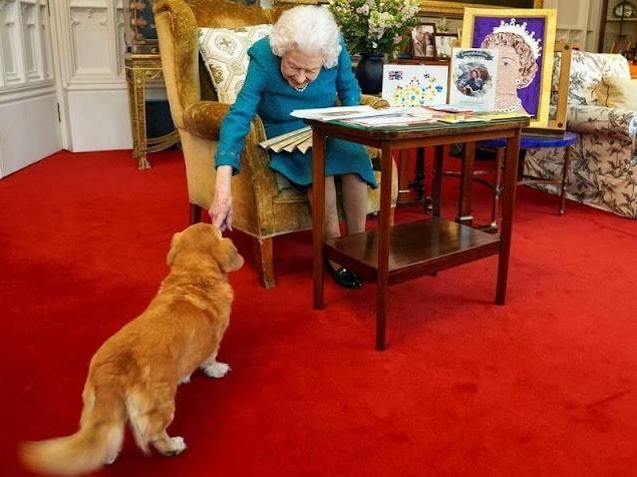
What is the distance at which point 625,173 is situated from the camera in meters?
3.30

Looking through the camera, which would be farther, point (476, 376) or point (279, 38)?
point (279, 38)

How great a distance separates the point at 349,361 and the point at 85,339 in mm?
785

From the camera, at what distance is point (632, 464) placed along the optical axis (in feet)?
4.39

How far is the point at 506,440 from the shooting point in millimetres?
1411

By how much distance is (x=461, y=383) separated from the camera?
1.65 meters

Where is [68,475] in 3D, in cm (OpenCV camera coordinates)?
(-48, 46, 120)

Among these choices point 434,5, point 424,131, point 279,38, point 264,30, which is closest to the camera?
point 424,131

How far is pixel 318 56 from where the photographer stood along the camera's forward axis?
6.66 ft

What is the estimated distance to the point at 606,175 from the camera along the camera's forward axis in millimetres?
3415

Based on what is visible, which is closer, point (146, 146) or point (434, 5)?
point (146, 146)

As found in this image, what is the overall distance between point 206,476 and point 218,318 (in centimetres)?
36

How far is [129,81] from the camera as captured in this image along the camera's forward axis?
14.2 feet

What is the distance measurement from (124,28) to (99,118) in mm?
719

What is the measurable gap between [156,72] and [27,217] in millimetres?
1551

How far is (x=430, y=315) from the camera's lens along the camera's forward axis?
6.77 ft

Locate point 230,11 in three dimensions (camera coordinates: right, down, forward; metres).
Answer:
(-0.40, -1.03, 2.84)

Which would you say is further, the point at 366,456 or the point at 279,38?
the point at 279,38

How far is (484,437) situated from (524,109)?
2090 millimetres

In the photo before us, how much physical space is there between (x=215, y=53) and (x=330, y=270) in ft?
3.37

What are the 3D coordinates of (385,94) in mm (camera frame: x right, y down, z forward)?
(231, -495, 2151)

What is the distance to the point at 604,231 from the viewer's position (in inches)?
119

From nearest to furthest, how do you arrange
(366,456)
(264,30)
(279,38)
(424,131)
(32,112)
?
(366,456)
(424,131)
(279,38)
(264,30)
(32,112)
